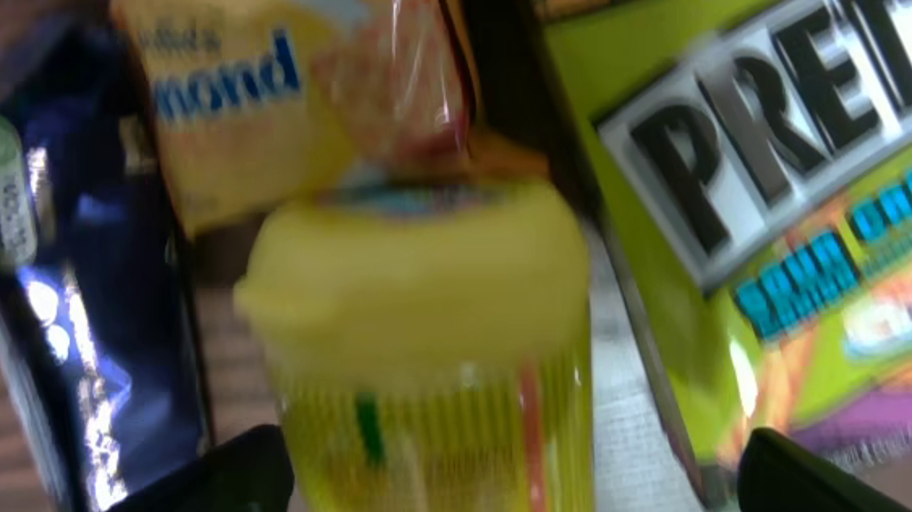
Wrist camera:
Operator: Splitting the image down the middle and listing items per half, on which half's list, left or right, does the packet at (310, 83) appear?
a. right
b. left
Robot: b. left
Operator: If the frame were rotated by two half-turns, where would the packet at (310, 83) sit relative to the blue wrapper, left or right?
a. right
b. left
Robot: a. right
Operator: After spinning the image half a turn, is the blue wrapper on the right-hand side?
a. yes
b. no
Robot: a. yes
